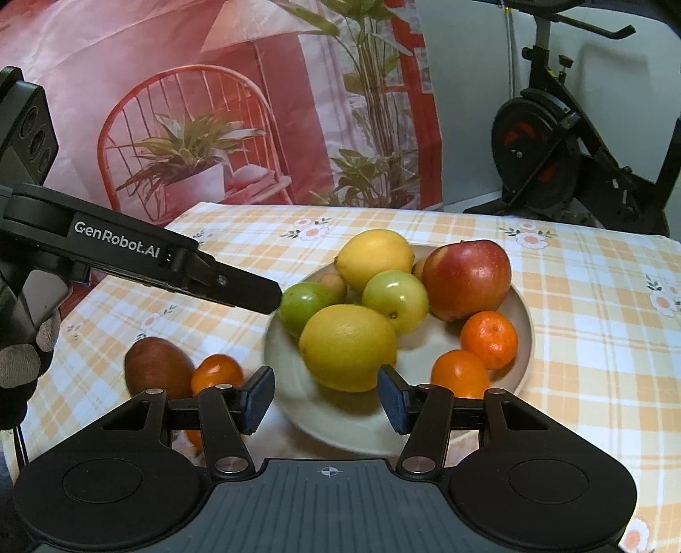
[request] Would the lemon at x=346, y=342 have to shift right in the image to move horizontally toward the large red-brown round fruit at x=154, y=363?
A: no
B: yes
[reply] A
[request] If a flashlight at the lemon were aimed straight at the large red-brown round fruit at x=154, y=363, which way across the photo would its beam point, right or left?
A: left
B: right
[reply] A
